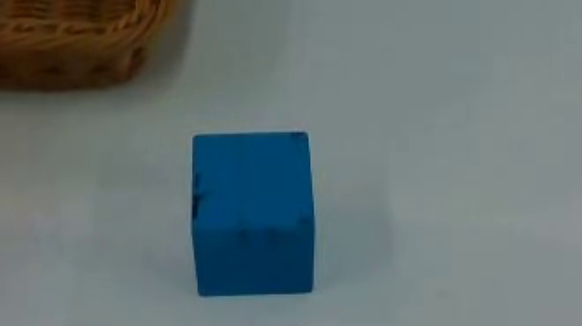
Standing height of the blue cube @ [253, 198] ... 5 cm
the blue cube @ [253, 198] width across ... 5 cm
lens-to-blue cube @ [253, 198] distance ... 43 cm
